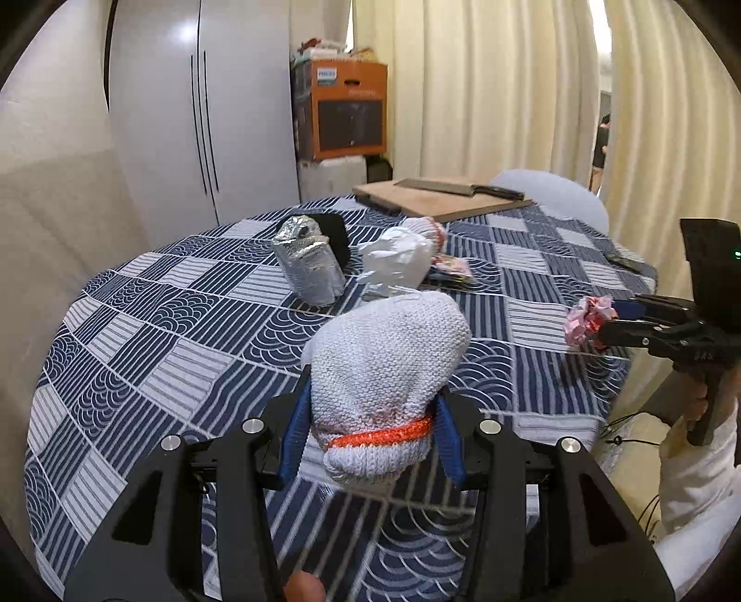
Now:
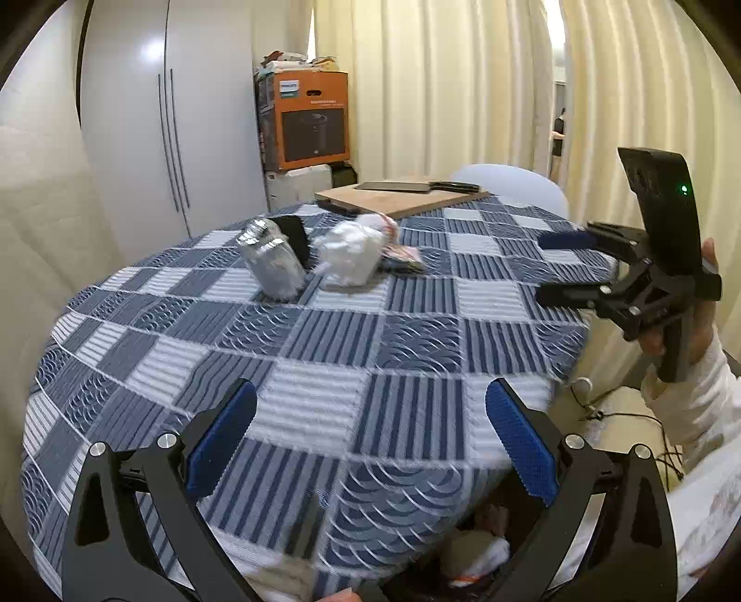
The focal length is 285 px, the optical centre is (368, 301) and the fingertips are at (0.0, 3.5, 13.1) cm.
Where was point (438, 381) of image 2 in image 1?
[488, 417]
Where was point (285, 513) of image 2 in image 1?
[318, 557]
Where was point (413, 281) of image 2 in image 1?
[461, 297]
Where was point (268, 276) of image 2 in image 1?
[304, 280]
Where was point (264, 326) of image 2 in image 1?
[298, 337]
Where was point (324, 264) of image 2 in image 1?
[369, 273]
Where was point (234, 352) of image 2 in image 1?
[262, 366]
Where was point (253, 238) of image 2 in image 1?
[291, 238]
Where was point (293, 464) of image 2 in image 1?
[327, 504]
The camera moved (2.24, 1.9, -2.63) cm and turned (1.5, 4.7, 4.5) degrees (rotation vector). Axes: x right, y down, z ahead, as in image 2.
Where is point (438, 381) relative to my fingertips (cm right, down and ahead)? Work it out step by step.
Same point in image 1: (488, 417)
Lens distortion: too large to triangulate
Depth ≈ 20.2 cm
Right of the camera ≈ 5.2 cm
Down from the camera ≈ 6.0 cm
Offset = (right, down, depth) - fingertips = (5.2, 6.0, 20.2) - (0.0, 3.5, 13.1) = (5.2, 2.5, 7.1) cm
Between the fingers? no
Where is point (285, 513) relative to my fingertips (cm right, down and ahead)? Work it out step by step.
Same point in image 1: (318, 557)
Lens distortion: too large to triangulate
Depth ≈ 12.2 cm
Right of the camera ≈ -4.7 cm
Down from the camera ≈ 12.0 cm
Offset = (right, down, depth) - fingertips = (-4.7, 12.0, 12.2) - (0.0, 3.5, 13.1) = (-4.7, 8.5, -0.9) cm
Between the fingers? no
